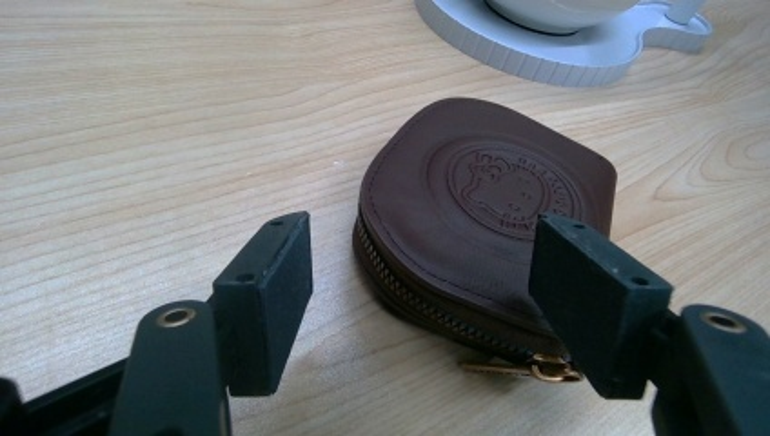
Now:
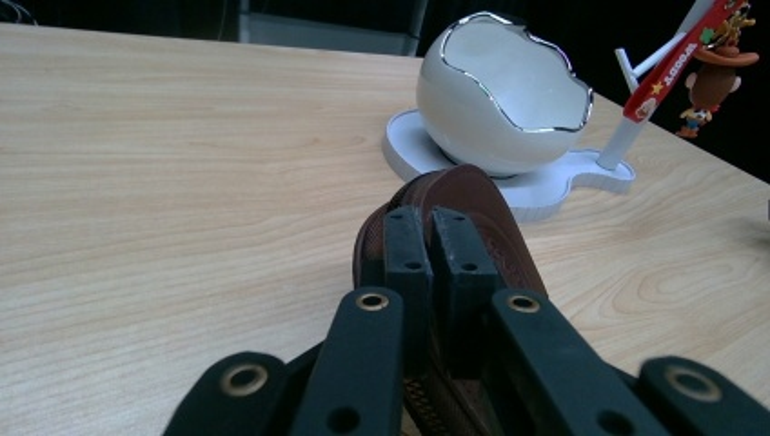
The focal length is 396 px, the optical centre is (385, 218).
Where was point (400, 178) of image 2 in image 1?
[443, 40]
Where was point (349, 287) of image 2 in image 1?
hidden
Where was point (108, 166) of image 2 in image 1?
[93, 31]
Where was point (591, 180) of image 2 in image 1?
[661, 37]
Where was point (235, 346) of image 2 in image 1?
hidden
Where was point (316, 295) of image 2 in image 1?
hidden
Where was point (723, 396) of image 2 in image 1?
on the gripper
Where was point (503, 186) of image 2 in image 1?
[567, 43]
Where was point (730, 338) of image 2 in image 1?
out of view
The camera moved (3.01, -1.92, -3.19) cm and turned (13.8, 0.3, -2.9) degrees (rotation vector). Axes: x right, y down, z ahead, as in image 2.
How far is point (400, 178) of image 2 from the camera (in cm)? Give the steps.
In image 1: (443, 40)
Lens distortion: small
Without the rotation = (443, 40) rotated by (-13.8, -0.3, 2.9) degrees = (443, 148)
Parallax in x = 443 − 400 = 43 px
Pixels from centre = 443 − 385 = 58 px
Depth = (focal length × move right − pixels from centre × move ahead) / parallax = (396 × 3.01 − 58 × (-3.19)) / 43 = (1191.96 − (-185.02)) / 43 = 1376.98 / 43 = 32.0 cm
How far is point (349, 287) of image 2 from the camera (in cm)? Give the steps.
In image 1: hidden, so can't triangulate
Depth by eye ≈ 21.5 cm
